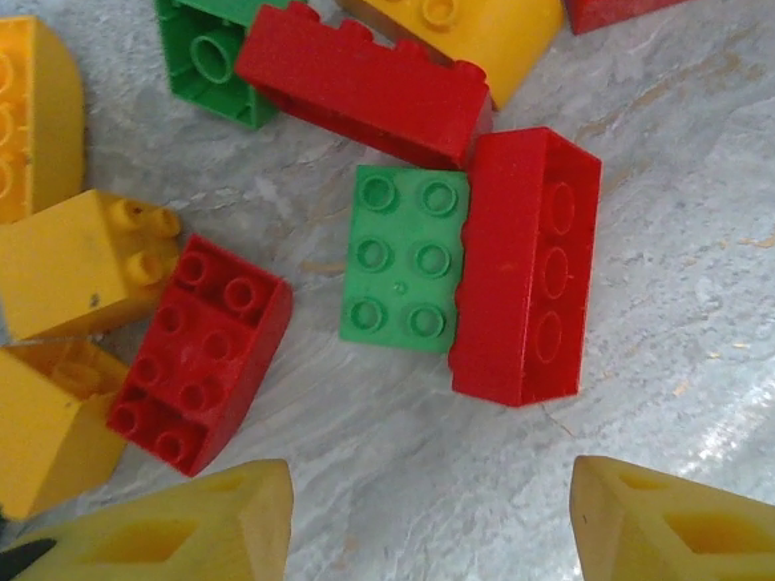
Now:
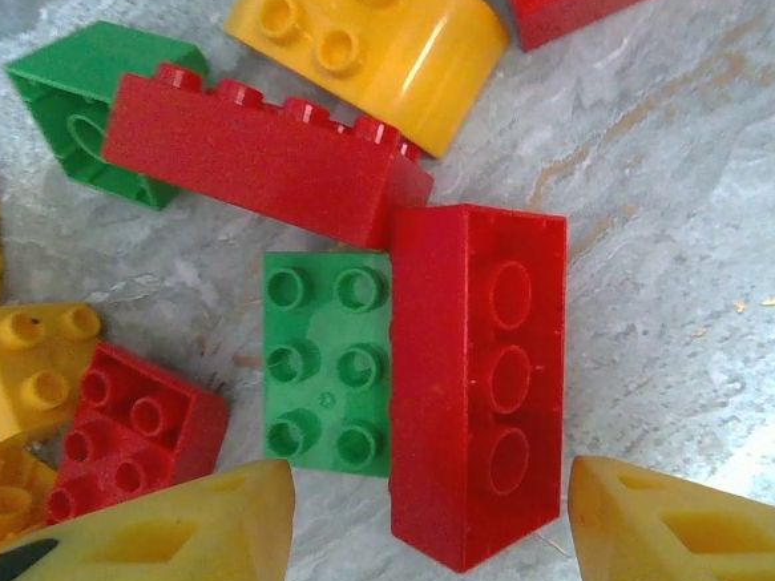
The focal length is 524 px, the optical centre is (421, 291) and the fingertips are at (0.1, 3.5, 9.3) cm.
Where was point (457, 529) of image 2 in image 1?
[515, 375]
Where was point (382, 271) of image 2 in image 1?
[458, 186]
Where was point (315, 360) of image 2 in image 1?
[395, 254]
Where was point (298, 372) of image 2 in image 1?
[380, 263]
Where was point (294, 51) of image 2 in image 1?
[400, 7]
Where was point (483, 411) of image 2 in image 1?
[537, 290]
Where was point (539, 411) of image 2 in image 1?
[569, 307]
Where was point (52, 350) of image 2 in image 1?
[145, 239]
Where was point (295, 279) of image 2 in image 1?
[387, 186]
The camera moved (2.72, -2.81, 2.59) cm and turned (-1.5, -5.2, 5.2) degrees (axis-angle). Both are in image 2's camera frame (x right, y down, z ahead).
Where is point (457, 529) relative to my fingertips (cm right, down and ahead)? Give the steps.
In image 1: (515, 375)
Lens distortion: small
Corrected for the turn = (515, 375) rotated by (1.5, 5.2, -5.2) degrees = (571, 351)
Disparity in y = 351 - 529 = -178 px
Pixels from centre = 351 - 291 = 60 px
Depth = (focal length * move down - pixels from centre * move ahead) / disparity = (524 * (-2.81) - 60 * 2.59) / (-178) = (-1472.44 - 155.4) / (-178) = -1627.84 / (-178) = 9.1 cm
Right of the camera = (x - centre x) * depth / focal length = (457 - 421) * 9.1 / 524 = 0.6 cm
Down from the camera = (y - centre y) * depth / focal length = (529 - 291) * 9.1 / 524 = 4.1 cm
Offset = (right, down, depth) - fingertips = (0.6, 4.1, 9.1) - (0.1, 3.5, 9.3) = (0.5, 0.6, -0.2) cm
Between the fingers? yes
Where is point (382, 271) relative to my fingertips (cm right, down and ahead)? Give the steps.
In image 1: (458, 186)
Lens distortion: small
Corrected for the turn = (458, 186) rotated by (1.5, 5.2, -5.2) degrees = (496, 165)
Disparity in x = 496 - 382 = 114 px
Pixels from centre = 496 - 421 = 75 px
Depth = (focal length * move right - pixels from centre * move ahead) / disparity = (524 * 2.72 - 75 * 2.59) / 114 = (1425.28 - 194.25) / 114 = 1231.03 / 114 = 10.8 cm
Right of the camera = (x - centre x) * depth / focal length = (382 - 421) * 10.8 / 524 = -0.8 cm
Down from the camera = (y - centre y) * depth / focal length = (271 - 291) * 10.8 / 524 = -0.4 cm
Offset = (right, down, depth) - fingertips = (-0.8, -0.4, 10.8) - (0.1, 3.5, 9.3) = (-0.9, -3.9, 1.5) cm
Between the fingers? no
